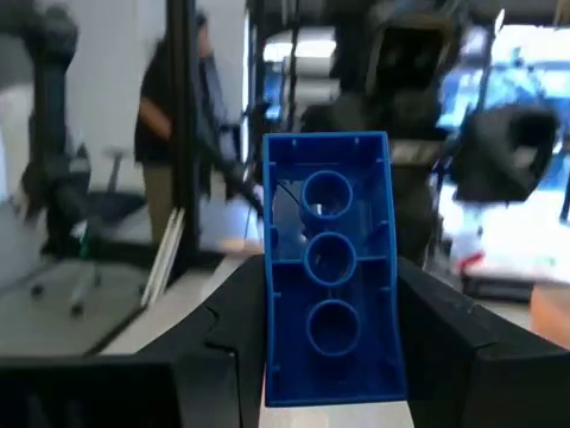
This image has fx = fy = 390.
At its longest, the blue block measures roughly 6.4 cm.
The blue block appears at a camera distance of 8.3 cm.
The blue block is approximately 3.1 cm in width.
